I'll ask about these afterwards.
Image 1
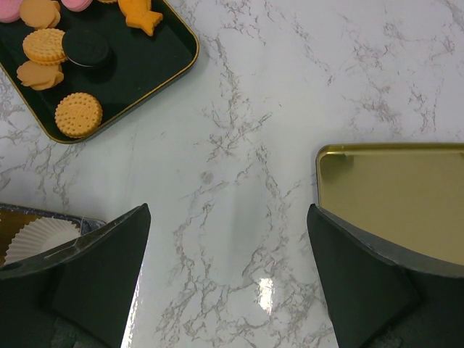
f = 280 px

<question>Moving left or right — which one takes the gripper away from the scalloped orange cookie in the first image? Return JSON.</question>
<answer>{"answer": "right"}</answer>
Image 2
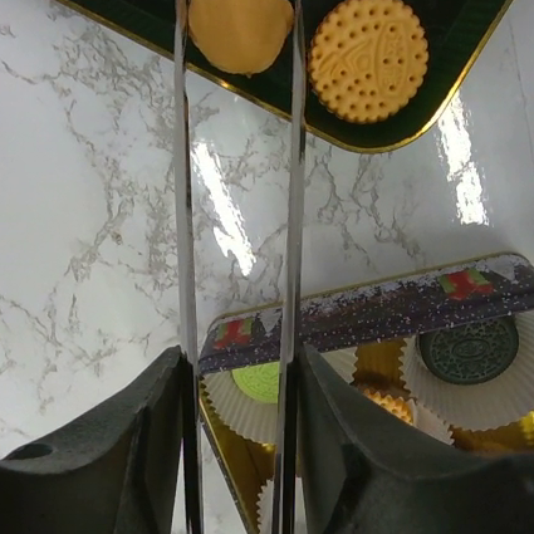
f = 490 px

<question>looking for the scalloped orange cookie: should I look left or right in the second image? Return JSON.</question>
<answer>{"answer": "right"}</answer>
